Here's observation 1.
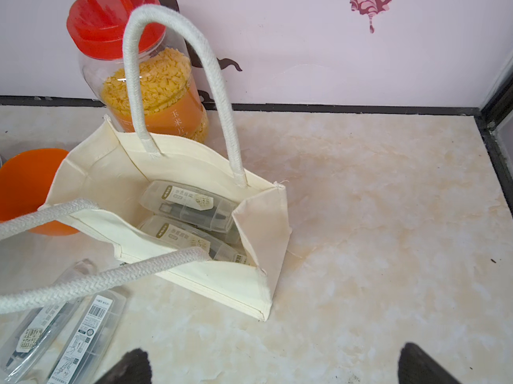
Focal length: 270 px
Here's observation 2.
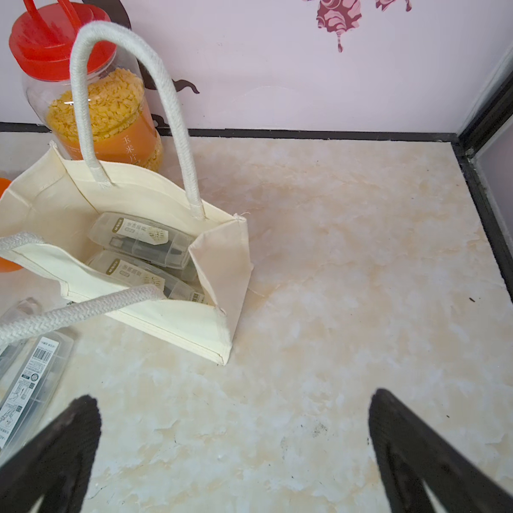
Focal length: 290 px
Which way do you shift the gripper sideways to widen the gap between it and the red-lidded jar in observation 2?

Right.

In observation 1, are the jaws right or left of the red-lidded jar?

Right.

